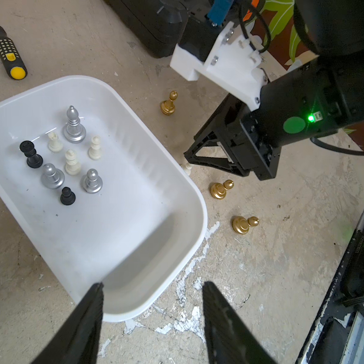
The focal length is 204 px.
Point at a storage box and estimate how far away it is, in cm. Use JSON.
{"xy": [125, 233], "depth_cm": 26.2}
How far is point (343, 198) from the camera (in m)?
0.405
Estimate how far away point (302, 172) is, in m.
0.399
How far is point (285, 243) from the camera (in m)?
0.328
